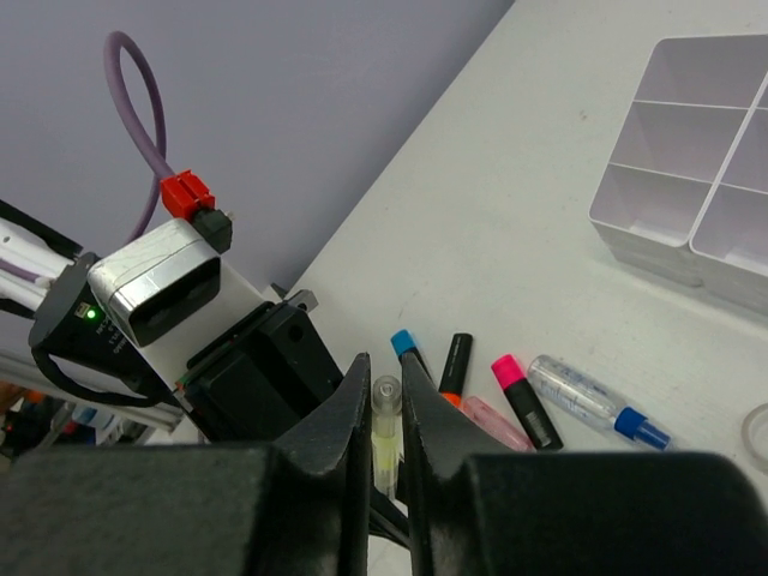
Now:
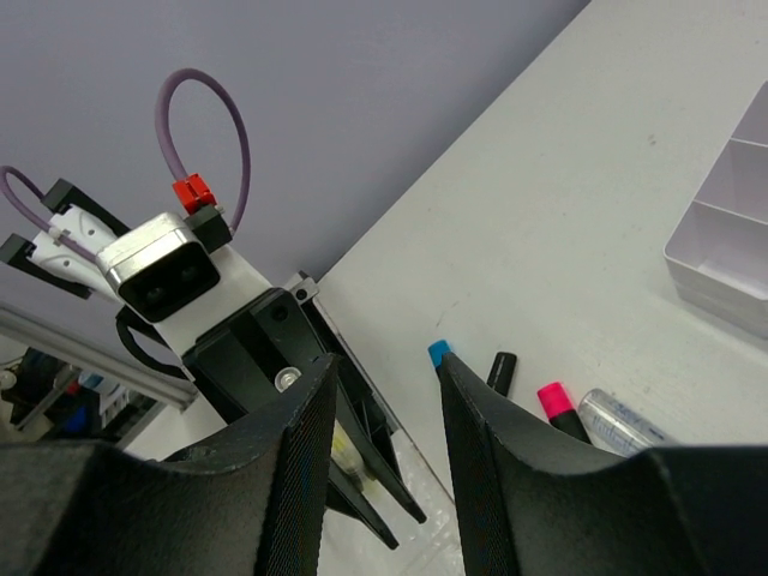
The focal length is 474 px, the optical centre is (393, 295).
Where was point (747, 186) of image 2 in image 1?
[658, 144]
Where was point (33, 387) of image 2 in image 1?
[30, 433]
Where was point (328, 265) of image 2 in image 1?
[299, 274]
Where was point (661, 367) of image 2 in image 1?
[603, 327]
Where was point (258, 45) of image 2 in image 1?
[201, 68]
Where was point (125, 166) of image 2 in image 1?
[85, 197]
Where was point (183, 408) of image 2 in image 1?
[171, 430]
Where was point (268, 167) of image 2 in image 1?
[226, 184]
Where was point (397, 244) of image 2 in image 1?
[359, 244]
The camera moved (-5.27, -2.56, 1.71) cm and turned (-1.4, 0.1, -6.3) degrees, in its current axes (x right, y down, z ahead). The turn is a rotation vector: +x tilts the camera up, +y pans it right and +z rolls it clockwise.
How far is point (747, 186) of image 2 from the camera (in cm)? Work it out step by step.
Match in image 1: (658, 144)
Lens distortion: small
With the camera's turn undone = (658, 144) rotated by (1.4, -0.1, 6.3) degrees = (675, 162)
Disparity in x = 675 - 747 = -72 px
Pixels from centre = 675 - 393 = 282 px
Depth = (focal length × move right - pixels from centre × move ahead) / disparity = (474 × (-5.27) - 282 × 1.71) / (-72) = (-2497.98 - 482.22) / (-72) = -2980.2 / (-72) = 41.4 cm
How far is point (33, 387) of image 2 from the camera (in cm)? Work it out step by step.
Match in image 1: (30, 433)
Lens distortion: small
With the camera's turn undone = (30, 433) rotated by (1.4, -0.1, 6.3) degrees = (19, 380)
Disparity in x = 19 - 33 = -14 px
Pixels from centre = 19 - 393 = -374 px
Depth = (focal length × move right - pixels from centre × move ahead) / disparity = (474 × (-5.27) - (-374) × 1.71) / (-14) = (-2497.98 - (-639.54)) / (-14) = -1858.44 / (-14) = 132.7 cm
